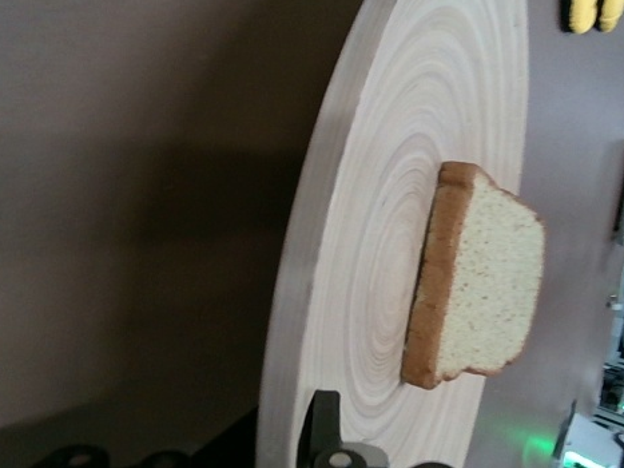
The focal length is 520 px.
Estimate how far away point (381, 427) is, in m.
0.225
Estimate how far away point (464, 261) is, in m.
0.236
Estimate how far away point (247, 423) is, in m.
0.138
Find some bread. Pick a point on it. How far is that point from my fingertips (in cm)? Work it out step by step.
Where the fingertips would meet: at (294, 421), depth ≈ 16.4 cm
Bread: at (485, 242), depth ≈ 24.9 cm
Ahead = object depth − fingertip depth = 24.9 − 16.4 = 8.5 cm
Right of the fingertips ≈ 8.6 cm
Down from the fingertips ≈ -5.4 cm
Total distance = √(ahead² + right² + down²) = √(8.5² + 8.6² + (-5.4)²) = 13.2 cm
